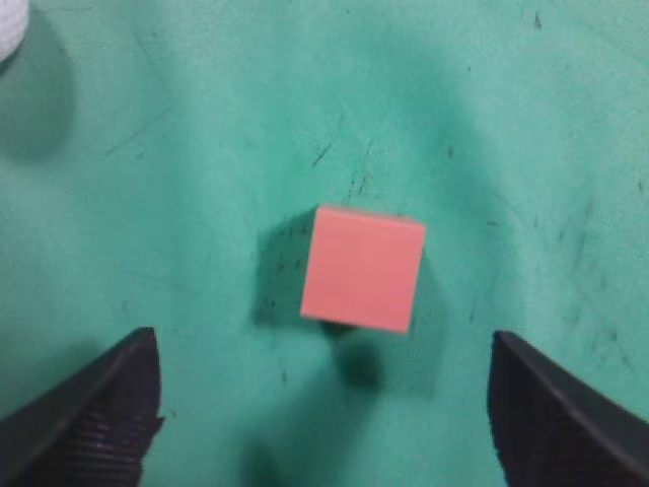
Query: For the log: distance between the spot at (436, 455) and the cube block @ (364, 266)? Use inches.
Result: ~3.2 in
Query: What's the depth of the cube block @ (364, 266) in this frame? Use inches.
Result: It's about 5.5 in away.
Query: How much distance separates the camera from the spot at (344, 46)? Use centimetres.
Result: Depth: 16.5 cm.
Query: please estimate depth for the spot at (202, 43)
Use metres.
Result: The depth is 0.166 m.
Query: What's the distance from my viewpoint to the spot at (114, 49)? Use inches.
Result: I'd estimate 6.5 in.
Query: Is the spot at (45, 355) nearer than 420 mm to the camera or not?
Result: yes
